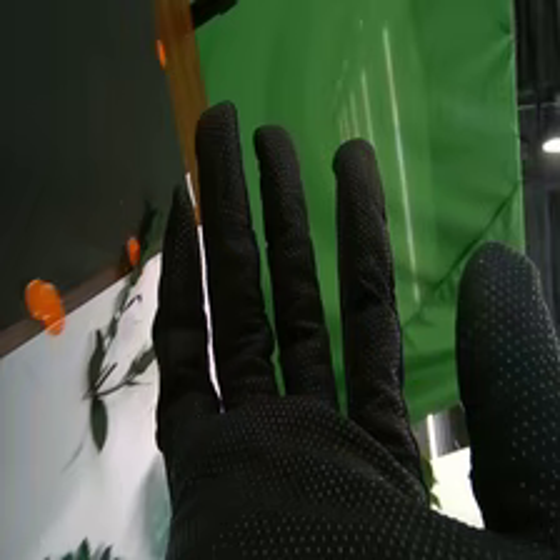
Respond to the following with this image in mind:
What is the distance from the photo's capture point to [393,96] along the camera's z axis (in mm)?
1190

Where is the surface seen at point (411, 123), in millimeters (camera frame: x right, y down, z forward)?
(552, -373, 1208)

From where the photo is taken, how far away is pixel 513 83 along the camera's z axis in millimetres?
1115

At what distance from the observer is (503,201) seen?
117.3 cm

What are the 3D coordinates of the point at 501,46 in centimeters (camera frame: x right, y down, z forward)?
(86.0, -51.4, 110.2)

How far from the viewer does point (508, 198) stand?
1168mm

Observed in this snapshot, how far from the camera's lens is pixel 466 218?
1.231 meters

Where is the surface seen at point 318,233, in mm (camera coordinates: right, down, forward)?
(166, -116, 1314)

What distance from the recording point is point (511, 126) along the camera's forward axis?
113.6 cm

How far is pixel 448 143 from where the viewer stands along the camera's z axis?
4.002ft

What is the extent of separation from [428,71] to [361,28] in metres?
0.295

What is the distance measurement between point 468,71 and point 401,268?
1.690 ft

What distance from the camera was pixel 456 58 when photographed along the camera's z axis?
1.131 m

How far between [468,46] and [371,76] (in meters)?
0.377

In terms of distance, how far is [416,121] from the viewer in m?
1.199

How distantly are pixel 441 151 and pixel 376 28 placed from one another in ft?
1.353
